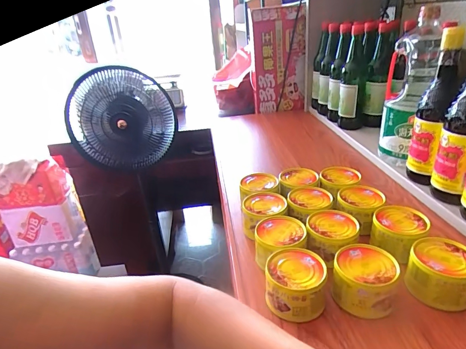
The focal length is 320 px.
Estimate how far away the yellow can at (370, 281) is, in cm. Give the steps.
Edges: (366, 244), (366, 319)
True size ~ 9.1 cm
Size in pixels = 319 - 244 = 75 px
Depth = focal length * true size / size in pixels = 320 * 9.1 / 75 = 38.8 cm
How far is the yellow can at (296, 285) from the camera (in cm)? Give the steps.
Edges: (296, 248), (296, 322)
True size ~ 8.9 cm
Size in pixels = 322 - 248 = 74 px
Depth = focal length * true size / size in pixels = 320 * 8.9 / 74 = 38.5 cm
